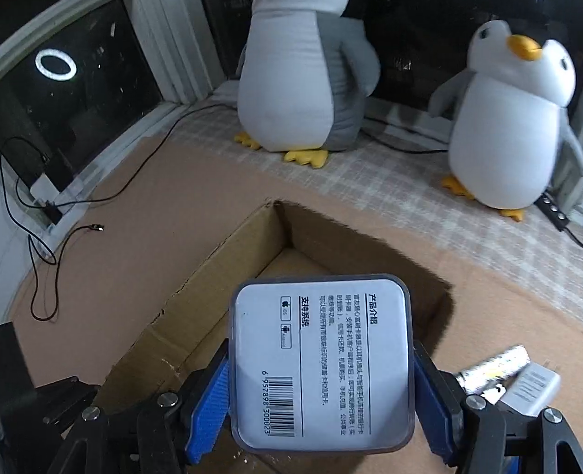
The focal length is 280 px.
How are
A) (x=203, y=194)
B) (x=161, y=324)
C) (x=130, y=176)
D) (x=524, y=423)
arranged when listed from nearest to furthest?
(x=524, y=423) < (x=161, y=324) < (x=203, y=194) < (x=130, y=176)

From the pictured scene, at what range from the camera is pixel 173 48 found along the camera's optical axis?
1.540ft

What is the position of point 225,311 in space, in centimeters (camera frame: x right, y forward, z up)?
(-6.1, 24.9, -6.7)

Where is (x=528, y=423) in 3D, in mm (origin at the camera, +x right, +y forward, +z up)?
(73, 50, -56)

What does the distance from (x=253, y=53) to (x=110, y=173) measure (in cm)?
37.7

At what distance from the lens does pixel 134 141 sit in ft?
1.715

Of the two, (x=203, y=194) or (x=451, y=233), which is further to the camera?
(x=203, y=194)

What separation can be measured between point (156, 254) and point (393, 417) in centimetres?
31.3

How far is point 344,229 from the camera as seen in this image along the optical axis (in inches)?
8.10

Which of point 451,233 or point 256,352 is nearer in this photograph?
point 256,352

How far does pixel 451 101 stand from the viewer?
0.241 metres

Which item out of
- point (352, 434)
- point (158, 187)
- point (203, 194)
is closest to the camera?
point (352, 434)

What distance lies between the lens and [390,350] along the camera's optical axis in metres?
0.093

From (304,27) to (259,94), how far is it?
4.03 inches

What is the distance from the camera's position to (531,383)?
13.4 centimetres

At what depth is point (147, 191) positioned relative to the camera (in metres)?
0.403

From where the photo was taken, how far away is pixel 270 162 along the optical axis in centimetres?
37.5

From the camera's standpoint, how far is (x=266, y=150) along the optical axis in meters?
0.395

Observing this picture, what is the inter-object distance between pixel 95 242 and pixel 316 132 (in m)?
0.360

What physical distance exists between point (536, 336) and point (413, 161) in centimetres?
25.2

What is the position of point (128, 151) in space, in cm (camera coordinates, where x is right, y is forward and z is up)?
(-34.2, 50.9, 18.5)

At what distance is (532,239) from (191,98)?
681 mm

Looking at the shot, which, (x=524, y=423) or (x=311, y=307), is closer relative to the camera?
(x=524, y=423)
